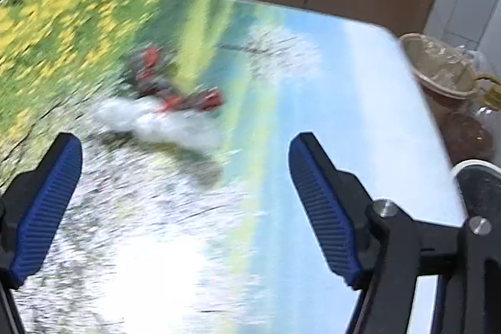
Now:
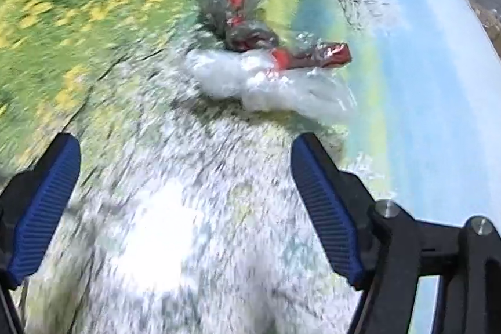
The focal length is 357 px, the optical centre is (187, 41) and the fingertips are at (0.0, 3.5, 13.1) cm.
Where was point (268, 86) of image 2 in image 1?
[153, 124]
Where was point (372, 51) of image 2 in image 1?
[271, 97]
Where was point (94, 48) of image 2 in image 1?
[40, 97]
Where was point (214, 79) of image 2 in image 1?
[113, 118]
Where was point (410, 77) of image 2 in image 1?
[310, 118]
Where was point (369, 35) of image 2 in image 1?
[272, 83]
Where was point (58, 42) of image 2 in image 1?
[16, 91]
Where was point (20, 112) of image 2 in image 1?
out of view
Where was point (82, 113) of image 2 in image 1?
[25, 141]
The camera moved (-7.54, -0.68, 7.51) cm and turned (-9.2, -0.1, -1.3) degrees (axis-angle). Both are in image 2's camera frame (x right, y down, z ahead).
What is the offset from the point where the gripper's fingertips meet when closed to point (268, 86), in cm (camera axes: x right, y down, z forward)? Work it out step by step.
In image 1: (153, 124)
Lens distortion: small
Corrected for the turn = (153, 124) rotated by (9.2, 0.1, 1.3) degrees = (153, 65)
Disparity in x = 153 - 268 = -115 px
Pixels from centre = 153 - 187 = -34 px
Depth = (focal length * move right - pixels from centre * move ahead) / disparity = (357 * (-7.54) - (-34) * 7.51) / (-115) = (-2691.78 - (-255.34)) / (-115) = -2436.44 / (-115) = 21.2 cm
Right of the camera = (x - centre x) * depth / focal length = (268 - 187) * 21.2 / 357 = 4.8 cm
Down from the camera = (y - centre y) * depth / focal length = (86 - 41) * 21.2 / 357 = 2.7 cm
From the fingertips = (right, down, depth) - fingertips = (4.8, 2.7, 21.2) - (0.0, 3.5, 13.1) = (4.8, -0.8, 8.1) cm
Between the fingers? no
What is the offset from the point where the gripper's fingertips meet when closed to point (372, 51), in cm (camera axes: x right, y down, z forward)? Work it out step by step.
In image 1: (271, 97)
Lens distortion: too large to triangulate
Estimated depth ≈ 27.9 cm
Right of the camera ≈ 16.1 cm
Down from the camera ≈ 0.9 cm
From the fingertips = (right, down, depth) - fingertips = (16.1, 0.9, 27.9) - (0.0, 3.5, 13.1) = (16.1, -2.6, 14.8) cm
Between the fingers? no
